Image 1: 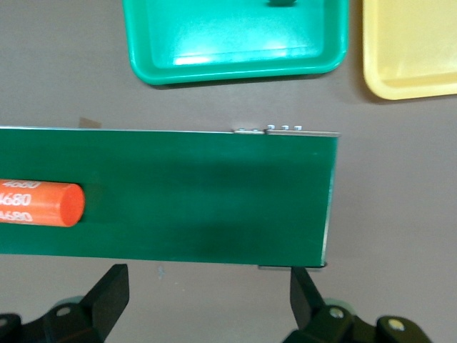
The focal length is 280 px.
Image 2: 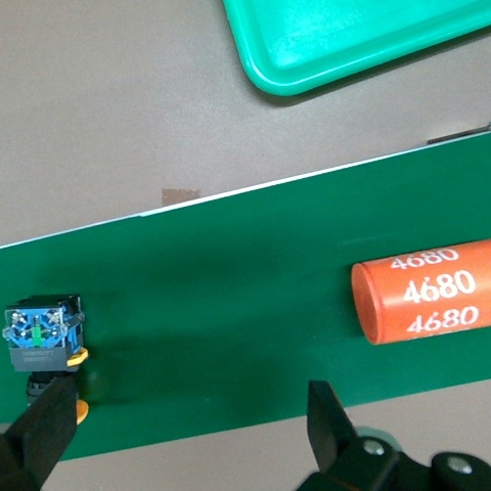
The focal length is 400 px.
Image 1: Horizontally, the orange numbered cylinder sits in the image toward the left.
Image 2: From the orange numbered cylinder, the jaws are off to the left as seen in the photo.
